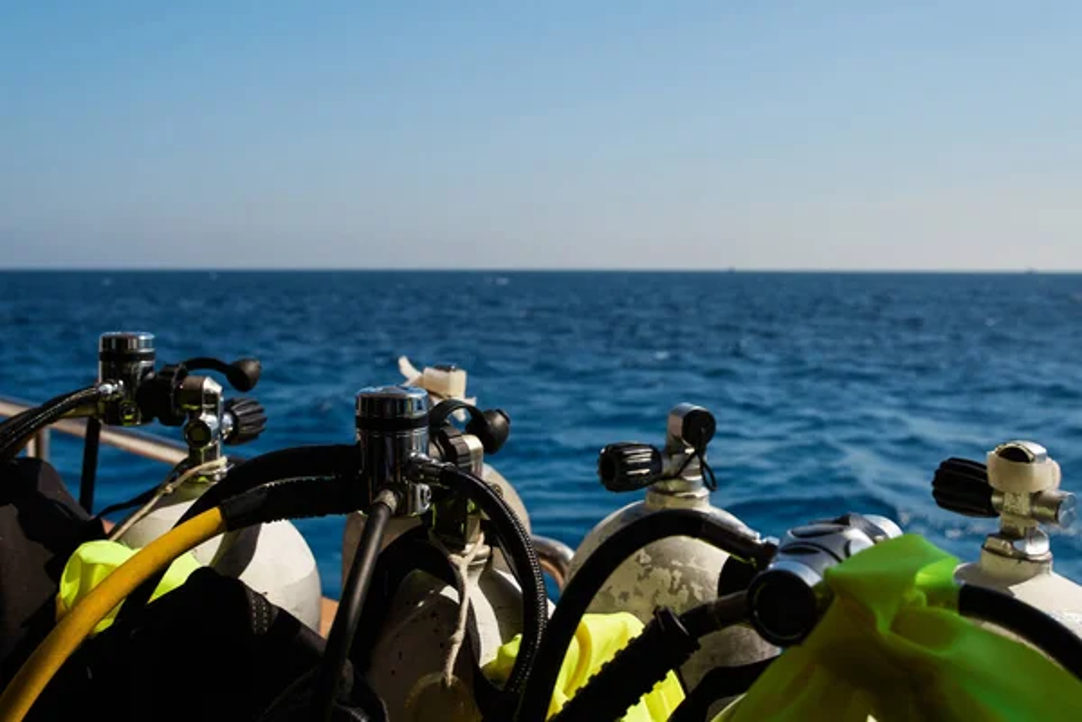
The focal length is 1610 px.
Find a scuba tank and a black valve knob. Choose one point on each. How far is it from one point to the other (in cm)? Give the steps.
Scuba tank: pixel (208, 441), depth ≈ 141.9 cm
Black valve knob: pixel (628, 466), depth ≈ 124.9 cm
Difference across the image ≈ 36.2 cm
Depth difference = 141.9 - 124.9 = 17.0 cm
Straight-line distance = √(difference across the image² + depth difference²) = √(36.2² + 17.0²) = 40.0 cm
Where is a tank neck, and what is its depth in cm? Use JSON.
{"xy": [678, 493], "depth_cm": 130.3}
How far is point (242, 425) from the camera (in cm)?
147.8
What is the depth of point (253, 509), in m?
1.081
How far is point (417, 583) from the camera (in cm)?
120.9
